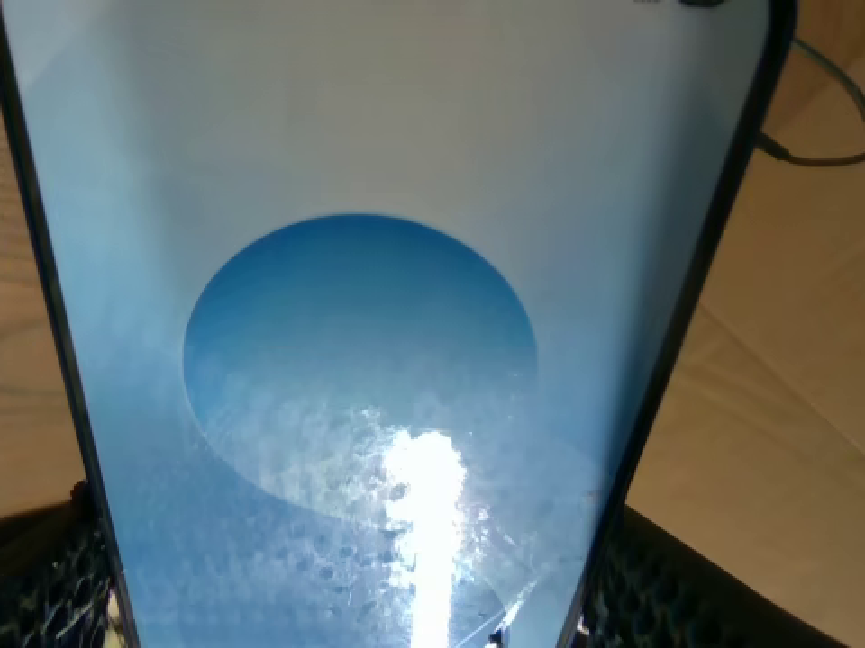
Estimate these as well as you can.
> What translation of the gripper, in its own frame, lands the fingertips on the phone @ column 379, row 198?
4 mm to the right / 56 mm up / 5 mm back
